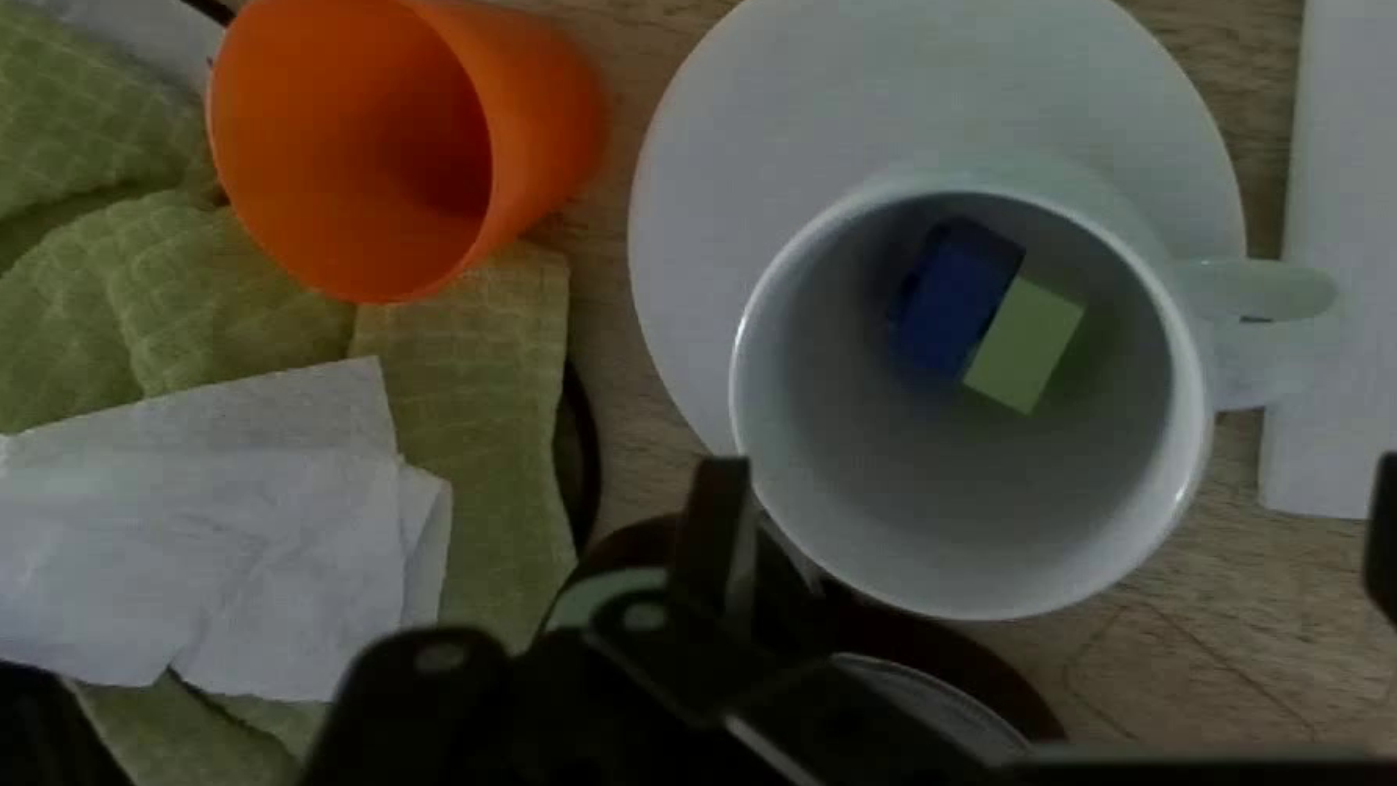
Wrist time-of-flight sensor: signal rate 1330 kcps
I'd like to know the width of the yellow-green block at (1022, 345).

1.9 cm.

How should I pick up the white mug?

Grip its handle or rim and keep it upright.

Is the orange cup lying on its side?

Yes, it's tipped over.

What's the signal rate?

The signal rate is 1330 kcps.

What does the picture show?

A gripper is over a wooden surface with a white mug holding a blue block and a green block, a white plate, an orange cup, a green cloth and some white tissue.

